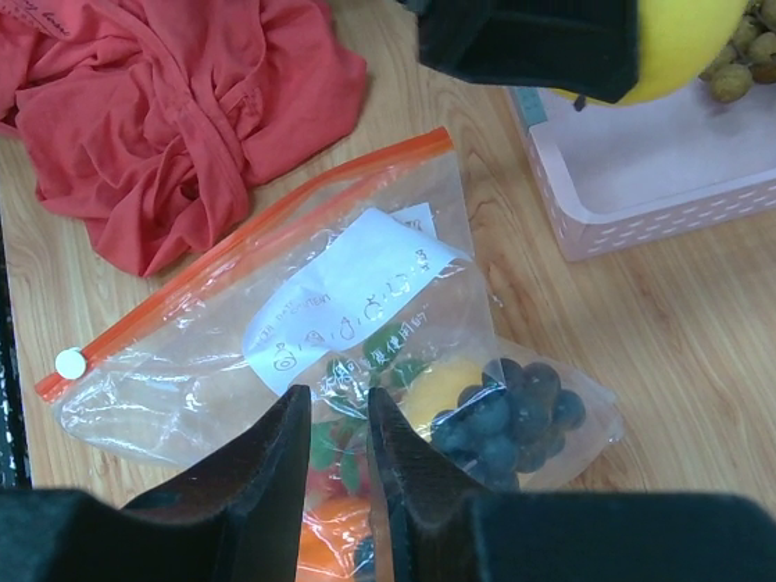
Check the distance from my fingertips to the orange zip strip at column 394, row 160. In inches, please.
About 6.5 in.
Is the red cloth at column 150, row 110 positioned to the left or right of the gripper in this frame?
I'd say left.
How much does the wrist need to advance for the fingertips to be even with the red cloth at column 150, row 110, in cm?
Still 29.1 cm.
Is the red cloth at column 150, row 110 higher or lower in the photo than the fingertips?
In the photo, the red cloth at column 150, row 110 appears higher than the fingertips.
